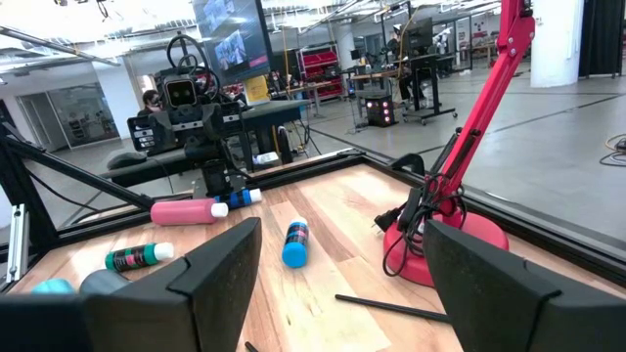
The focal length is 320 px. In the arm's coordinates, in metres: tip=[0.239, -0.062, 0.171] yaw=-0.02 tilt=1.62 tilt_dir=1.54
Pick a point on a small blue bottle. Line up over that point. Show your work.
Small blue bottle: pixel (294, 249)
Where the gripper would land: below the image
Gap right in the image ≈ -0.067 m
Gap up in the image ≈ 0.282 m
Image right, in the arm's axes = (cos(yaw), sin(yaw)) = (cos(-0.02), sin(-0.02)) = (1.000, -0.020)
Image up, in the arm's axes = (-sin(yaw), cos(yaw)) = (0.020, 1.000)
Move = gap right * image right + gap up * image up = -0.067 * (1.000, -0.020) + 0.282 * (0.020, 1.000) = (-0.061, 0.283) m
Target = tip + move = (0.239, -0.062) + (-0.061, 0.283) = (0.178, 0.221) m
Distance to move = sqrt((-0.061)^2 + 0.283^2) = 0.289 m
Lined up before moving (within 0.02 m)? 0.289 >= 0.02, so no
